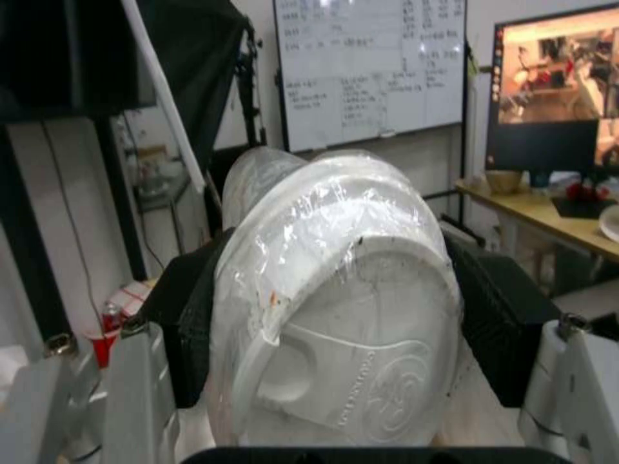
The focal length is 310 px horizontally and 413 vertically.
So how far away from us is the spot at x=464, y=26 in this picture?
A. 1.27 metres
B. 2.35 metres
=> B. 2.35 metres
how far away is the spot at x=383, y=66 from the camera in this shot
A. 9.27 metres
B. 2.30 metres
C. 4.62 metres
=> B. 2.30 metres
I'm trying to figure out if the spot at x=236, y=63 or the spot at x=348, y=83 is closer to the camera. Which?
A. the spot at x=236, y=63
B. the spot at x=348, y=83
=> A. the spot at x=236, y=63
